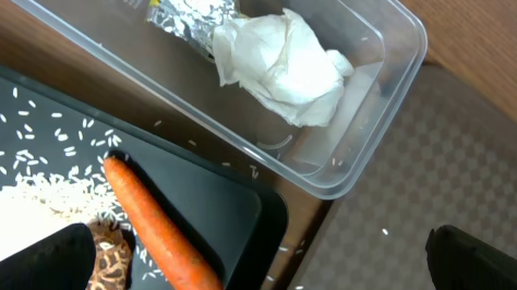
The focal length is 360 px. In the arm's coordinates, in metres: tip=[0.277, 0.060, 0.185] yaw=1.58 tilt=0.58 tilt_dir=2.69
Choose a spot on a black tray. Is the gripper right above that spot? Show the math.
Black tray: pixel (221, 198)
Going straight down, the gripper lands at: (193, 173)
Gap right in the image ≈ 0.023 m
Gap up in the image ≈ -0.021 m
Image right, in the arm's axes = (cos(yaw), sin(yaw)) = (cos(1.58), sin(1.58)) = (-0.009, 1.000)
Image up, in the arm's axes = (-sin(yaw), cos(yaw)) = (-1.000, -0.009)
Move = gap right × image right + gap up × image up = 0.023 × (-0.009, 1.000) + (-0.021) × (-1.000, -0.009) = (0.021, 0.023) m
Target = tip + move = (0.277, 0.060) + (0.021, 0.023) = (0.298, 0.083) m
Distance to move = √(0.021² + 0.023²) = 0.031 m
Lined up (within 0.02 m)? 0.031 ≥ 0.02, so no
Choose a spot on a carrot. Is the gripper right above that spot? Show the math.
Carrot: pixel (192, 277)
Going straight down, the gripper lands at: (193, 173)
Gap right in the image ≈ -0.002 m
Gap up in the image ≈ -0.072 m
Image right, in the arm's axes = (cos(yaw), sin(yaw)) = (cos(1.58), sin(1.58)) = (-0.009, 1.000)
Image up, in the arm's axes = (-sin(yaw), cos(yaw)) = (-1.000, -0.009)
Move = gap right × image right + gap up × image up = -0.002 × (-0.009, 1.000) + (-0.072) × (-1.000, -0.009) = (0.072, -0.001) m
Target = tip + move = (0.277, 0.060) + (0.072, -0.001) = (0.349, 0.059) m
Distance to move = √(0.072² + (-0.001)²) = 0.072 m
Lined up (within 0.02 m)? 0.072 ≥ 0.02, so no
